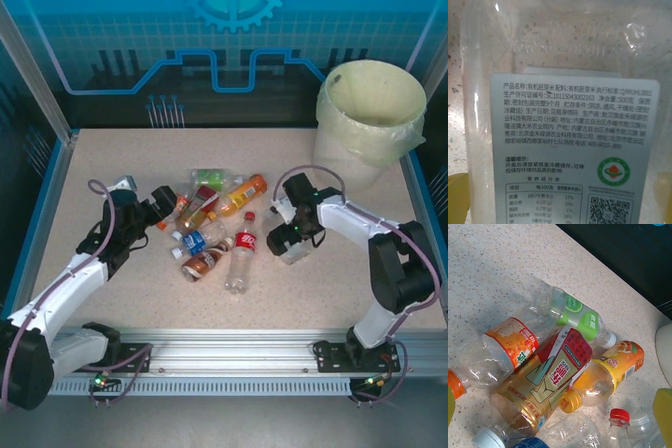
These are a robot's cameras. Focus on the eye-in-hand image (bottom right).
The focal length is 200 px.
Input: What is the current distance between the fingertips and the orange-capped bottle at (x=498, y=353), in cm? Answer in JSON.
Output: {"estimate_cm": 13.7}
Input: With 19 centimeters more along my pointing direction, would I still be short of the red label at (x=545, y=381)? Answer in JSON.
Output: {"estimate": false}
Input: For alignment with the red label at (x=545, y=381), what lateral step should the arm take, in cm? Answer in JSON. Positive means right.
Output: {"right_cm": -0.9}
